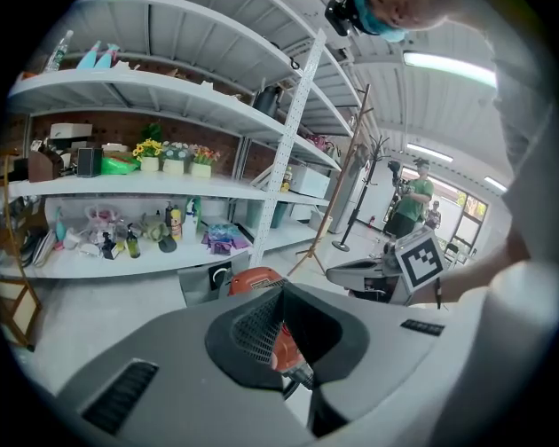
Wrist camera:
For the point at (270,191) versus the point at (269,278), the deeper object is the point at (270,191).
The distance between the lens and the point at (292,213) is 6.9 feet.
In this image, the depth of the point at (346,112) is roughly 6.6 feet.
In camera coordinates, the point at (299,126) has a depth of 4.8 feet.
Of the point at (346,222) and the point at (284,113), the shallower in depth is the point at (284,113).
